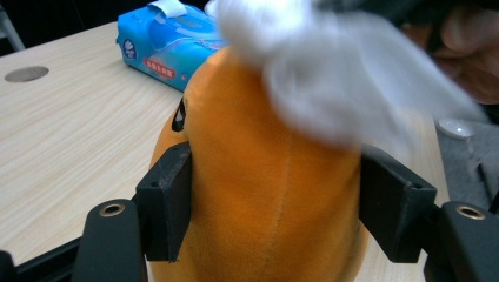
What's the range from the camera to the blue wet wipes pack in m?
around 0.299 m

